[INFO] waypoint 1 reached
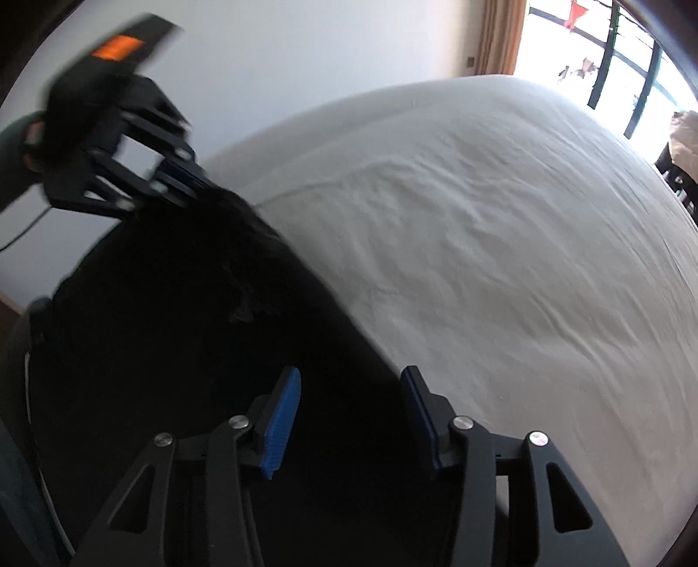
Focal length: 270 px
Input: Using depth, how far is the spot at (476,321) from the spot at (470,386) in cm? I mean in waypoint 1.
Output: 4.5 centimeters
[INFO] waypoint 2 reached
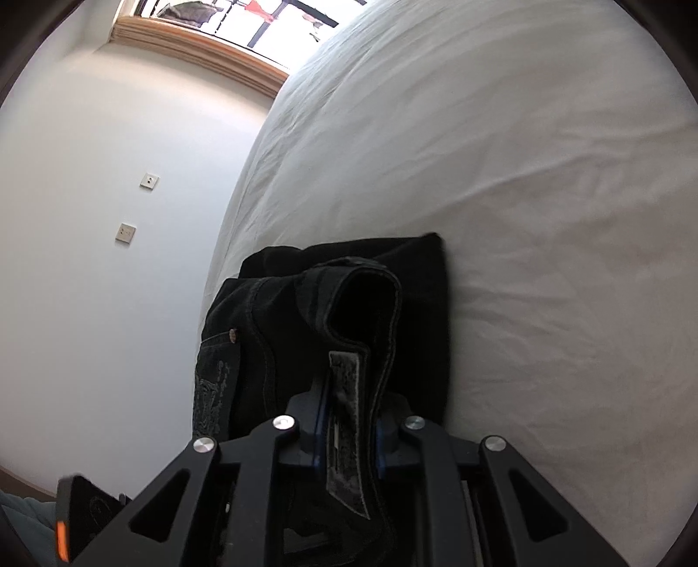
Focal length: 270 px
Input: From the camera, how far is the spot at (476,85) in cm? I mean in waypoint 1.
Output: 36.5 centimeters
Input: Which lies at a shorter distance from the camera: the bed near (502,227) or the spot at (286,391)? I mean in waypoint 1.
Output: The spot at (286,391)
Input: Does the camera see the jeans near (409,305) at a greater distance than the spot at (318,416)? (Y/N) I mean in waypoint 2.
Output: Y
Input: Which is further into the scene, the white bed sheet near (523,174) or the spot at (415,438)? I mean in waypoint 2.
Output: The white bed sheet near (523,174)
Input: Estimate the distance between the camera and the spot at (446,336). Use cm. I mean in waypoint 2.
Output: 11.0 centimeters
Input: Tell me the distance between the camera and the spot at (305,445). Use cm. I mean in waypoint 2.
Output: 7.2 centimeters
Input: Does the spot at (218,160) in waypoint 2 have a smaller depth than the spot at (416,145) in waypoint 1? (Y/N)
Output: N
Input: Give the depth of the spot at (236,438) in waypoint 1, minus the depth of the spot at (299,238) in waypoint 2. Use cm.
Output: -17.8 centimeters
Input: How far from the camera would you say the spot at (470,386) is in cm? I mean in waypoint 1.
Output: 15.1 centimeters
